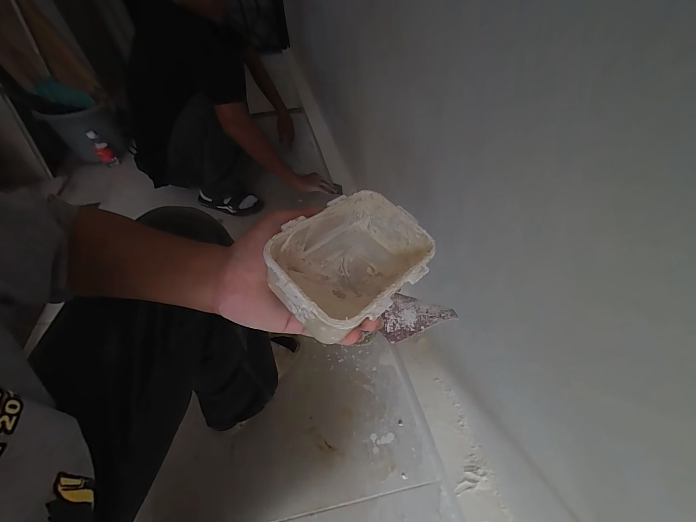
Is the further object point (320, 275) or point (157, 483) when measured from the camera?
point (157, 483)

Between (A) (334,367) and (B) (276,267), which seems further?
(A) (334,367)

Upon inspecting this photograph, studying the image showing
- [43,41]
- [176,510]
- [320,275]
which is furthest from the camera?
[43,41]

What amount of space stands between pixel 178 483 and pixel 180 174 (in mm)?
962

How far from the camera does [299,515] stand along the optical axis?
59.8cm

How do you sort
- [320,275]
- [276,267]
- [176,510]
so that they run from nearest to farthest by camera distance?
1. [276,267]
2. [320,275]
3. [176,510]

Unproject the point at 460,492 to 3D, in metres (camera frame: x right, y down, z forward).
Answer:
(0.203, 0.416, 0.556)

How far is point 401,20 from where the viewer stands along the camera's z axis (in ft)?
1.804

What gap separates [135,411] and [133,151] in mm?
1091

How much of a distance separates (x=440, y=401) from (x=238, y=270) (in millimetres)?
572

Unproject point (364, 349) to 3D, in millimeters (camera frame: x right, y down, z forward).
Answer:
(43, 232, 815)

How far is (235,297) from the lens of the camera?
260 mm

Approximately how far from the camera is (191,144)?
1.071 m

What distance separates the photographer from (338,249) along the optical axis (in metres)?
0.312

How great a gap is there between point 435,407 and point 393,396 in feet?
0.368

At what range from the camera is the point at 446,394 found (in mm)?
661

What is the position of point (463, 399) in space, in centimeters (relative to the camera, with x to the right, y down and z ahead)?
(23.9, 28.7, 64.0)

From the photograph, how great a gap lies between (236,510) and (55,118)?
5.131 ft

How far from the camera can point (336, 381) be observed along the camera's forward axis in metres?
0.764

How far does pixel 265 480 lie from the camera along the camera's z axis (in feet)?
2.111

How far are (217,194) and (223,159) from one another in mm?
177

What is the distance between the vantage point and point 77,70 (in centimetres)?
124.1

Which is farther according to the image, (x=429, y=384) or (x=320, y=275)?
(x=429, y=384)
